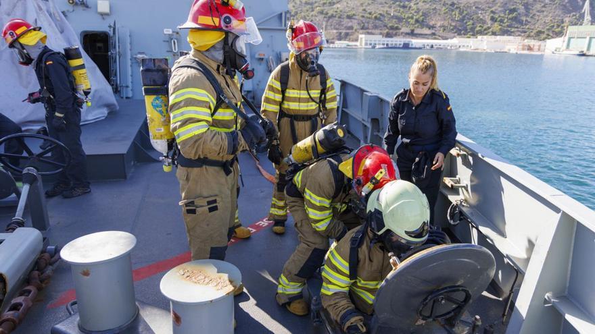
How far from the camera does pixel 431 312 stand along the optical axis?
5.89ft

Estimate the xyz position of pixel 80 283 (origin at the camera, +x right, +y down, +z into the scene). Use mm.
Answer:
(-1149, 620, 2248)

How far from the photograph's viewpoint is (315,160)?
2.84 meters

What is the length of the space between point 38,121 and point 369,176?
553cm

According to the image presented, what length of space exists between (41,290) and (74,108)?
2.07 meters

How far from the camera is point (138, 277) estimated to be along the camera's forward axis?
3.18 m

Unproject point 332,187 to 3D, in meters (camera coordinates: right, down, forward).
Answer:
(0.21, 0.12, 2.57)

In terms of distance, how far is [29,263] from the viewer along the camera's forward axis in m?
2.87

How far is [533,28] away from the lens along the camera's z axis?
73.1 meters

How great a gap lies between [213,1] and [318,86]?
1.49 metres

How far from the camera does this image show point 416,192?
200cm

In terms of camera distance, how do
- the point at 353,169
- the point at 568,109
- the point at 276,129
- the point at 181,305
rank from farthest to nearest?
the point at 568,109
the point at 276,129
the point at 353,169
the point at 181,305

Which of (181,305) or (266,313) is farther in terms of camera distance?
(266,313)

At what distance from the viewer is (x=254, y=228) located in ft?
13.1

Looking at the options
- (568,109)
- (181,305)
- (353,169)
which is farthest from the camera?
(568,109)

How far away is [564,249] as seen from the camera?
6.95 feet

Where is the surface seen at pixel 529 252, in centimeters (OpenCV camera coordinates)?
(136, 50, 250)

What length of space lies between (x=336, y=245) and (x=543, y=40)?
8141 centimetres

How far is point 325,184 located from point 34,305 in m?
2.11

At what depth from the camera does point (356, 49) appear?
70.0 m

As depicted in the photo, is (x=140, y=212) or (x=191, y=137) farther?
(x=140, y=212)

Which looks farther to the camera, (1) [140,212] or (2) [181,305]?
(1) [140,212]

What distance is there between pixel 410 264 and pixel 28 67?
636cm
